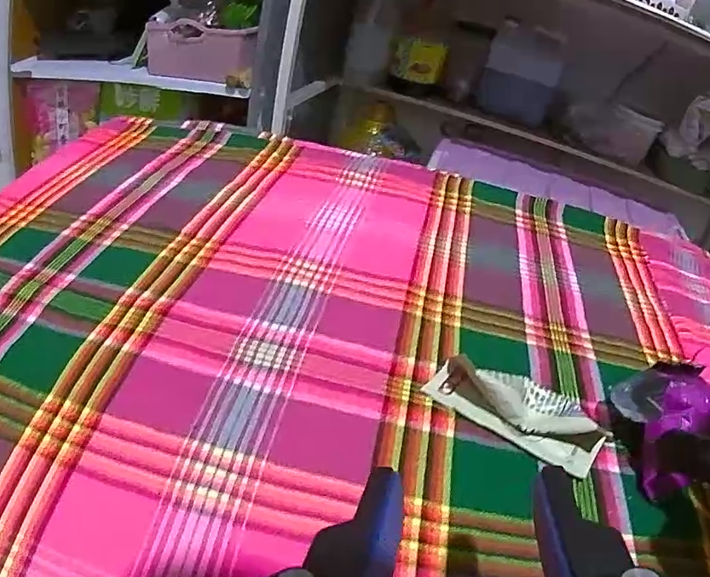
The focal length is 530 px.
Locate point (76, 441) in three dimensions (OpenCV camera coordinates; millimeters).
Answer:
(-113, 55, 179)

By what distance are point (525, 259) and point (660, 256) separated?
0.457 ft

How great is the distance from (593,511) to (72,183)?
384 mm

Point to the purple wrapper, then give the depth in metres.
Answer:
(671,419), 0.185 metres

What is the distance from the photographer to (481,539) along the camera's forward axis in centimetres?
16.6

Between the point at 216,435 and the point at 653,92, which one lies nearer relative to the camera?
the point at 216,435

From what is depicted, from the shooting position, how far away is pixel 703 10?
85.4cm

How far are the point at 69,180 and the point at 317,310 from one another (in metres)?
0.237

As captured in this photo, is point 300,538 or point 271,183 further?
point 271,183

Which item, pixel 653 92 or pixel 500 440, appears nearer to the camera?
pixel 500 440

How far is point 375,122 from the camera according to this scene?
1.192 m

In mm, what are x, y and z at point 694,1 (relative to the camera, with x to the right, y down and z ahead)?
(715, -694, 881)

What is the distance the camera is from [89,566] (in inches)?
5.52

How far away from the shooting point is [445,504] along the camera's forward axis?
0.582ft

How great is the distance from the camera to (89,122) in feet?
3.407

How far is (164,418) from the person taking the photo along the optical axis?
0.195 meters

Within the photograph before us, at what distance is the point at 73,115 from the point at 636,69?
129.7 centimetres

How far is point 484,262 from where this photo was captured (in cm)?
32.2

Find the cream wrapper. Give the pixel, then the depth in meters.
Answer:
(522, 415), 0.206 meters
